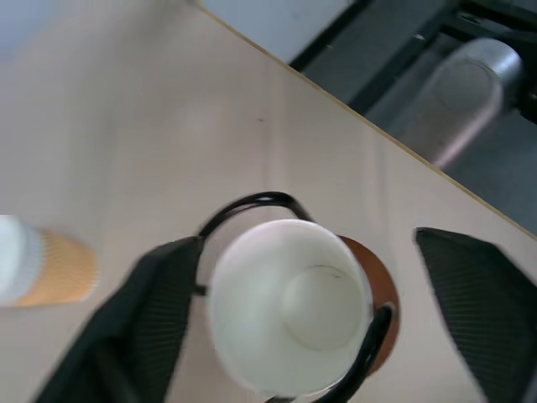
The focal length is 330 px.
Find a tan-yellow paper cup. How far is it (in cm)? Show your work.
Position in the image: (47, 268)
Edges: (48, 231), (48, 303)
Size in the image = 303 - 231 = 72 px
Real size ≈ 6.3 cm
Distance = focal length × real size / size in the image = 330 × 6.3 / 72 = 28.9 cm
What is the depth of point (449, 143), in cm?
40.8
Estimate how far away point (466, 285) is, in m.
0.08
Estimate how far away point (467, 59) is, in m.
0.36
